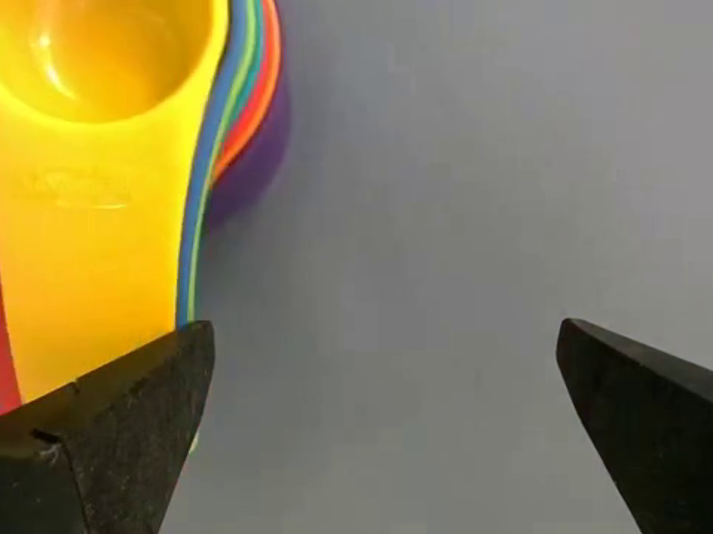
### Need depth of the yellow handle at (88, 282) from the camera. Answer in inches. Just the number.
3.6

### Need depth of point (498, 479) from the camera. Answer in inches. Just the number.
6.0

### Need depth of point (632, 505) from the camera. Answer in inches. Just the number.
3.5

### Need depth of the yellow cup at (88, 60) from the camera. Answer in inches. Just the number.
3.9

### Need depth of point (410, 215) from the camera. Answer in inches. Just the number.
6.3

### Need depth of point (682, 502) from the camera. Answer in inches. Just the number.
3.0

